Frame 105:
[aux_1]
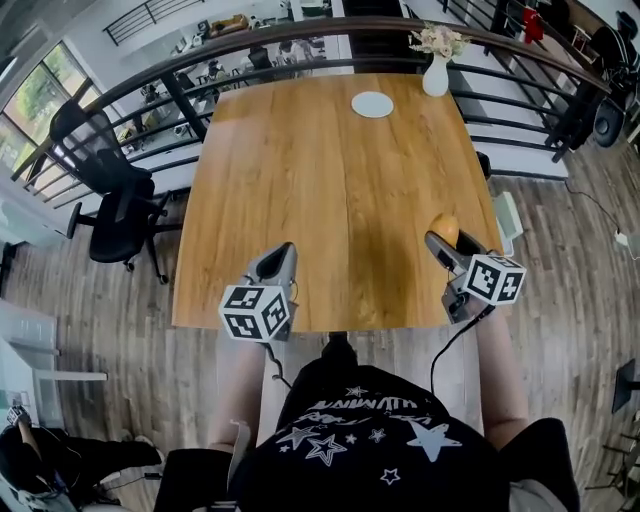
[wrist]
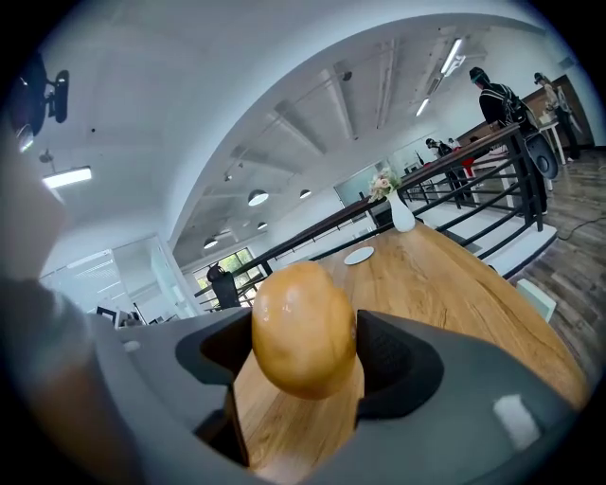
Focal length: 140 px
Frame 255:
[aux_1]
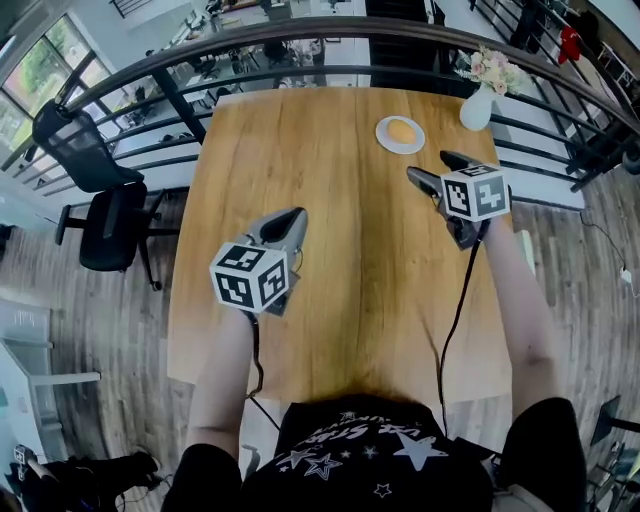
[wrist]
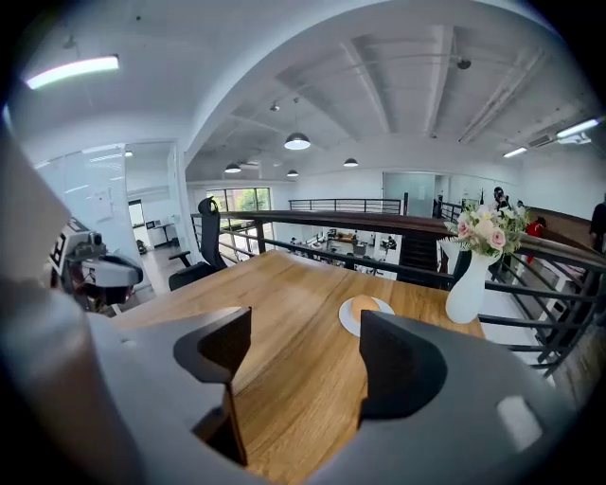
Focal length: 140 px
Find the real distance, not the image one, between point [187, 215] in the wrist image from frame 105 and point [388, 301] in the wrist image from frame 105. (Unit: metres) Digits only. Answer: 2.83
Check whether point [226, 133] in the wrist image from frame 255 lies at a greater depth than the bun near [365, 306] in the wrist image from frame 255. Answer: yes
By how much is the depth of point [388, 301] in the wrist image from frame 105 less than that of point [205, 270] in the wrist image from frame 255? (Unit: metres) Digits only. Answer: 0.92
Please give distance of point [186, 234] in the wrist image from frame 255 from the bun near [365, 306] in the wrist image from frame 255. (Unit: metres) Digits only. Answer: 3.13
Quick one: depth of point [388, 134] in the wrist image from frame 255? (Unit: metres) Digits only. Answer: 4.35
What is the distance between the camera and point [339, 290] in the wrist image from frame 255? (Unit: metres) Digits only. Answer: 0.49
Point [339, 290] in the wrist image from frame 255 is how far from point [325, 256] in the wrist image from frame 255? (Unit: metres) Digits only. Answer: 0.34
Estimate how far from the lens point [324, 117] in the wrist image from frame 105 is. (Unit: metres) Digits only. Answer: 3.54
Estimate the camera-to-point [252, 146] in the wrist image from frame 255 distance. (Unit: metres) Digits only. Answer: 5.02
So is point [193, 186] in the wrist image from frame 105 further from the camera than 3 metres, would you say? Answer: no
